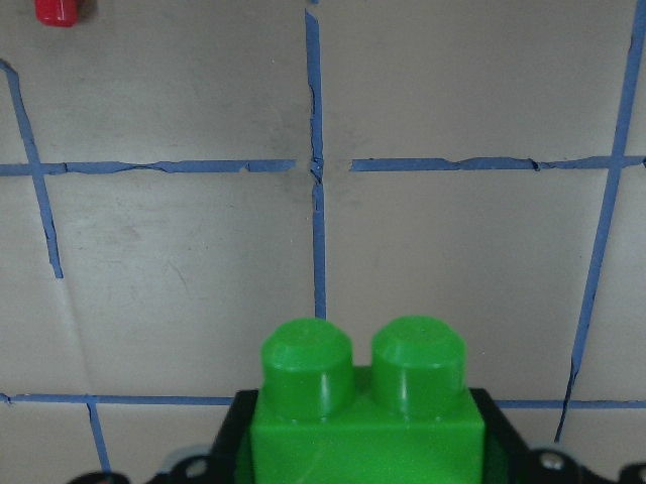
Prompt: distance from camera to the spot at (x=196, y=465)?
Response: About 10.6 centimetres.

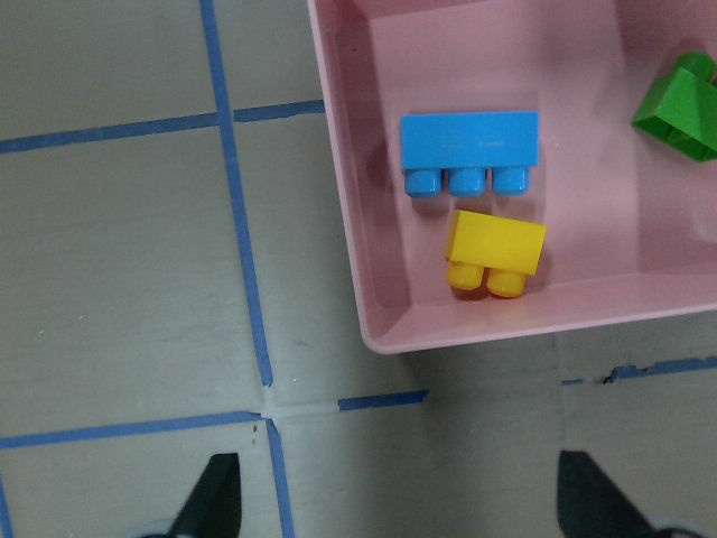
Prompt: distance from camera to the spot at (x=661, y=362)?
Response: About 42.9 centimetres.

